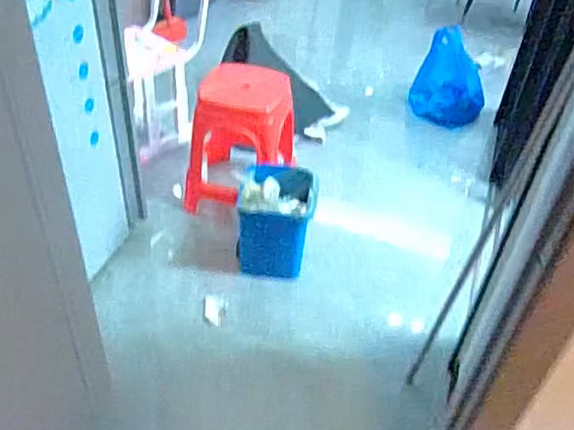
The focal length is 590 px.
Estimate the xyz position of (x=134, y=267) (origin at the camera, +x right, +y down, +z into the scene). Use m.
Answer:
(-0.493, 0.170, 1.896)

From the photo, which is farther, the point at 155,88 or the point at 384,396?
the point at 155,88

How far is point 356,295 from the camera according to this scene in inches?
72.11

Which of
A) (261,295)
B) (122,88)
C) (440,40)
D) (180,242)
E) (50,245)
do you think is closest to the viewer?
(50,245)

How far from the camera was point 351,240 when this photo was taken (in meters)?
1.902

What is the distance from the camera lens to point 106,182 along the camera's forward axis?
1.716 metres

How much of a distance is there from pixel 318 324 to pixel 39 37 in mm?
1076

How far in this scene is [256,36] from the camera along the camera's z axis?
2670 millimetres

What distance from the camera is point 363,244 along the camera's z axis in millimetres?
1892

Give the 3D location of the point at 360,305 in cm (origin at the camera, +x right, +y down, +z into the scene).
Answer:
(22.5, 28.0, 180.9)

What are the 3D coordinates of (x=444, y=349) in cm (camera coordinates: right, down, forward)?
(41.3, 35.4, 153.8)

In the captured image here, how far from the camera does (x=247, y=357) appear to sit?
1.654 m

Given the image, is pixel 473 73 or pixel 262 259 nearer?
pixel 262 259

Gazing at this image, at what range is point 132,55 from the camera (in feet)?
7.163

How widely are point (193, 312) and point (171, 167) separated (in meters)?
0.823

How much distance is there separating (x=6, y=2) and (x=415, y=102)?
7.179ft

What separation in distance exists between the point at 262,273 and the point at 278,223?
0.735 ft

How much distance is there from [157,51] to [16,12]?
1.430 meters

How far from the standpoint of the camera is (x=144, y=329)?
1.702 meters

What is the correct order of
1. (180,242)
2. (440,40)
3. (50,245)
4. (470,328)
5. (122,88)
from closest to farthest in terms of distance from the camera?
(50,245) → (470,328) → (122,88) → (180,242) → (440,40)

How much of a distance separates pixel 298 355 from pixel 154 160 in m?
1.058

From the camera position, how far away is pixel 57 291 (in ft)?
3.780

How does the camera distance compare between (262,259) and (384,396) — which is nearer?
(384,396)
